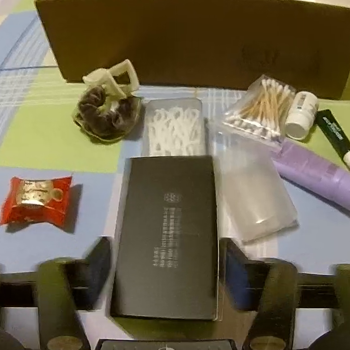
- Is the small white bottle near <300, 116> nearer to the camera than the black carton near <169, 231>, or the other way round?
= black carton
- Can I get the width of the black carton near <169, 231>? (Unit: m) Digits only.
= 0.037
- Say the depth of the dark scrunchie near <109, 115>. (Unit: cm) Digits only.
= 33.6
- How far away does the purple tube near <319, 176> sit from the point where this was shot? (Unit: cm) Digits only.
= 27.0
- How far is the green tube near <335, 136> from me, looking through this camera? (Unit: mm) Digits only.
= 308
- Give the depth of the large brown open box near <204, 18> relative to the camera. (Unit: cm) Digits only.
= 31.1
